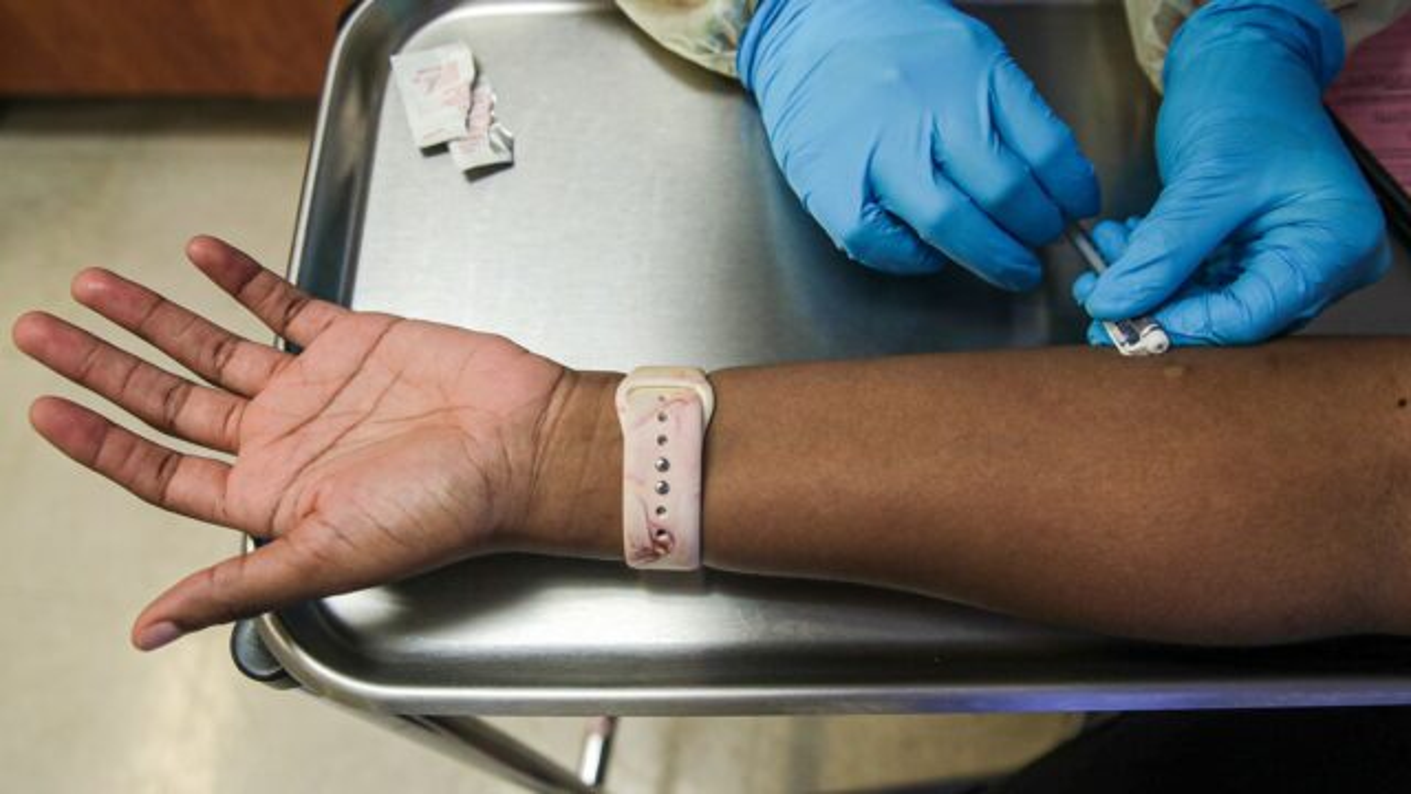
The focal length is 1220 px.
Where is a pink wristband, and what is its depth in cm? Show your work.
Location: (662, 466)
Opposite edges: (662, 570), (664, 367)
Size in the image = √((664 - 662)² + (570 - 367)²) = 203 px
True size ≈ 6.2 cm
Depth = focal length · true size / size in the image = 1220 · 6.2 / 203 = 37.3 cm
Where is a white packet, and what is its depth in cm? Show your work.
Location: (435, 91)
Opposite edges: (435, 144), (437, 47)
Size in the image = √((437 - 435)² + (144 - 47)²) = 97 px
True size ≈ 3.6 cm
Depth = focal length · true size / size in the image = 1220 · 3.6 / 97 = 45.3 cm
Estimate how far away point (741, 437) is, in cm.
38.0
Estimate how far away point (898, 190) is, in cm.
40.5
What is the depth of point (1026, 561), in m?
0.36
